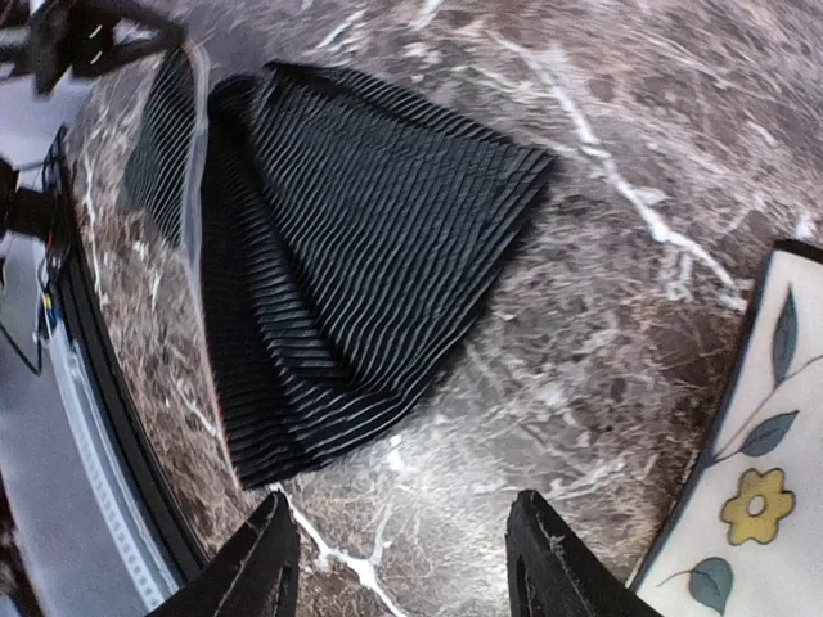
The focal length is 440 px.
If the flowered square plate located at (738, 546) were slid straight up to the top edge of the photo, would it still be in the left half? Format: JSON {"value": "no"}
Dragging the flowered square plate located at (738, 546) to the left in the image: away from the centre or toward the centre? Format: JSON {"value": "toward the centre"}
